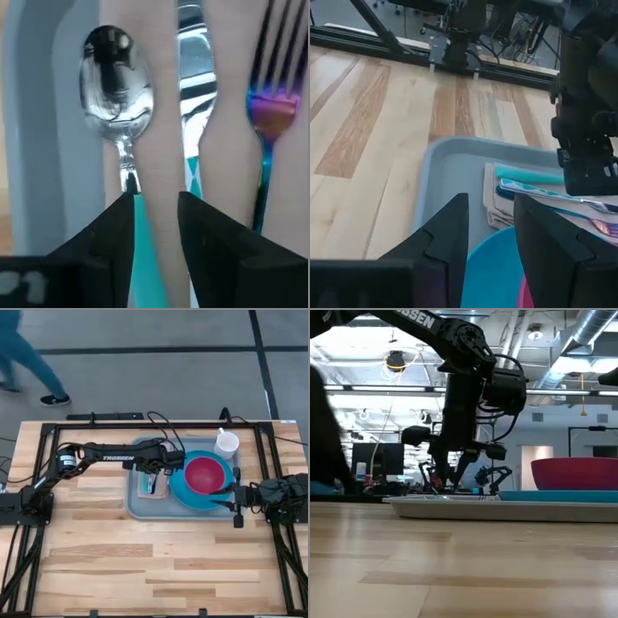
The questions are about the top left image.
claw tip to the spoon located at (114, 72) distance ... 7.4 cm
